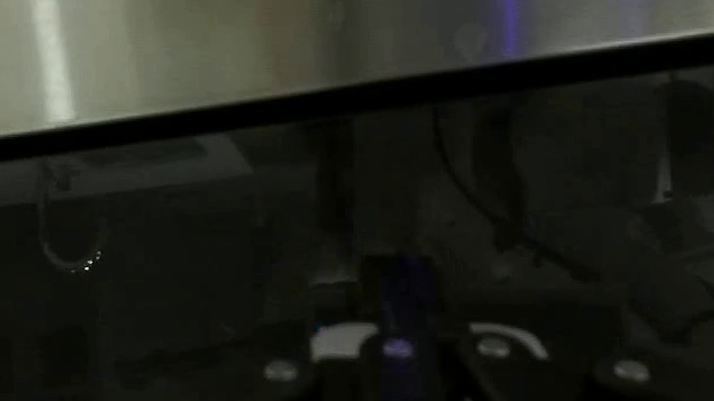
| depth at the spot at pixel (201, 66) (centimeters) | 20.2 |
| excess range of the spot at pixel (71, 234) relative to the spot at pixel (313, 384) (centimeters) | 8.0 |
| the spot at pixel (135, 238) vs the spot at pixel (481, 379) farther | spot at pixel (135, 238) |
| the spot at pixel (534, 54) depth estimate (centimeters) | 19.8 |
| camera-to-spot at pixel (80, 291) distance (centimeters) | 19.7 |
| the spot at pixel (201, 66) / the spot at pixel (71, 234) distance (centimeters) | 5.3 |
